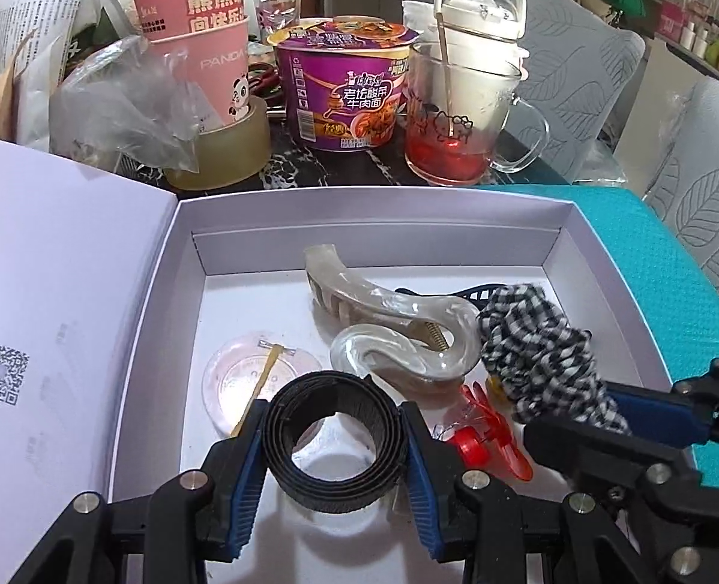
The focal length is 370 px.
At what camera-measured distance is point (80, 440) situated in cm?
8.1

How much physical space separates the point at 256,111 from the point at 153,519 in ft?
0.985

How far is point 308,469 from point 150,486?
66 mm

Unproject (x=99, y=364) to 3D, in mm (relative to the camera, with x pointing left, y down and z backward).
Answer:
(85, 23, -98)

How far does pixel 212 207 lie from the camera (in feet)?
0.548

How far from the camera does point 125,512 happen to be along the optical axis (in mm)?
60

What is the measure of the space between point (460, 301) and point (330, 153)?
0.227 m

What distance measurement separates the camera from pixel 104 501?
5.8 cm

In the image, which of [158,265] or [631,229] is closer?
[158,265]

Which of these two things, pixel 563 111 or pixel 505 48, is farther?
pixel 563 111

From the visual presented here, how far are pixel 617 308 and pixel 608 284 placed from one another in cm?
1.4

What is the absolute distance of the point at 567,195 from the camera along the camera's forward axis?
277 mm

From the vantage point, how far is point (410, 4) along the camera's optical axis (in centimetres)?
36.1

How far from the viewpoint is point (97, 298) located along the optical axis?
0.109 m

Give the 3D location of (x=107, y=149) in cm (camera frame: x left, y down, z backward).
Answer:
(15.0, -9.0, -17.3)

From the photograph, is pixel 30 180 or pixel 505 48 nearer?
pixel 30 180

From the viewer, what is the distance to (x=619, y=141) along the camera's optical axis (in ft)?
4.040

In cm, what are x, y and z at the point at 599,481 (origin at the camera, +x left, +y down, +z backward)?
(-6.6, 4.9, -7.4)

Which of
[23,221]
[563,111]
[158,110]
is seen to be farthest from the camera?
[563,111]

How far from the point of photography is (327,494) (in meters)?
0.085

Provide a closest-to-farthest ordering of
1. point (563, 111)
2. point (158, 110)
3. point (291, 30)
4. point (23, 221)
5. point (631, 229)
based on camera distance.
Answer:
point (23, 221) → point (158, 110) → point (631, 229) → point (291, 30) → point (563, 111)

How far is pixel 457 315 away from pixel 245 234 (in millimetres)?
111

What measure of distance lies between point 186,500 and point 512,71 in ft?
1.045
